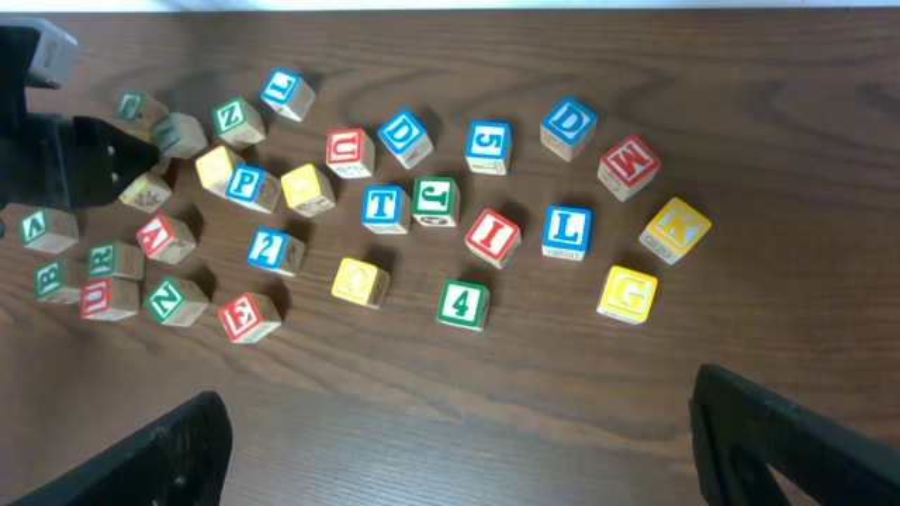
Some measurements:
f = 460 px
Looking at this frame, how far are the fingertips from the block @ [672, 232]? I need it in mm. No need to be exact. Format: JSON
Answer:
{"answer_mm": 261}
